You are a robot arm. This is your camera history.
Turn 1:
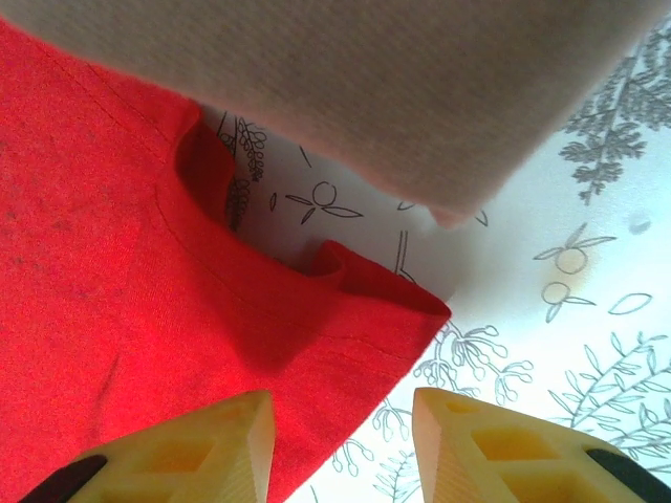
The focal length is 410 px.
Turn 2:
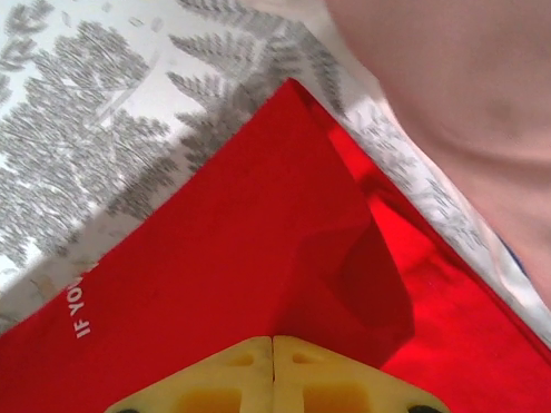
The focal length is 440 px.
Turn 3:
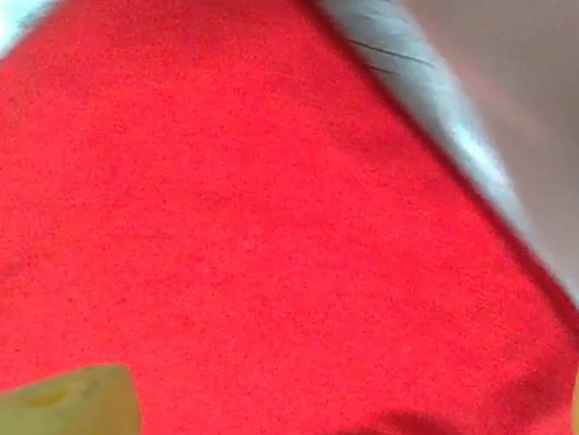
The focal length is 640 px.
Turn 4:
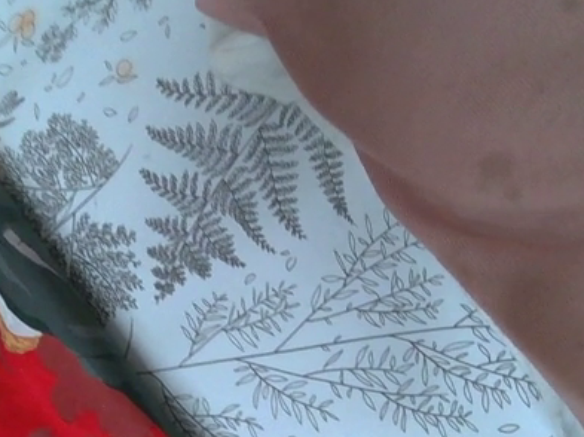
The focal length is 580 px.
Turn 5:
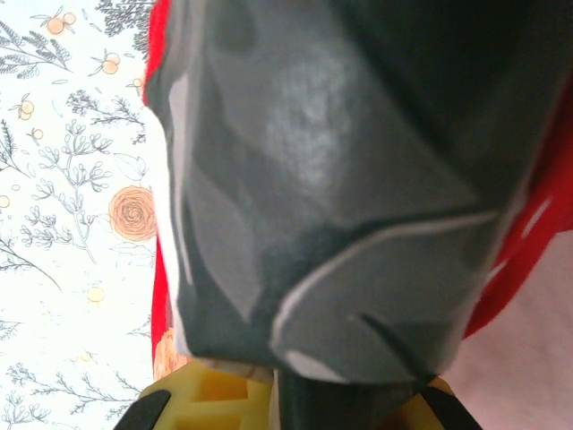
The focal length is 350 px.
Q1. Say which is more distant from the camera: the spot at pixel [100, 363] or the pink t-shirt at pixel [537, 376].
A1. spot at pixel [100, 363]

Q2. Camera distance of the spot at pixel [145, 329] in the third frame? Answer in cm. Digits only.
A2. 19.4

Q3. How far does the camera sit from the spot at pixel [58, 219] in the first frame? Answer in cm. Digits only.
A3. 13.3

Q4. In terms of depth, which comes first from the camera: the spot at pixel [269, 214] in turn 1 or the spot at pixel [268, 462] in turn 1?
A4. spot at pixel [268, 462] in turn 1

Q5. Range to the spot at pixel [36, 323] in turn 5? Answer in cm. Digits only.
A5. 25.2

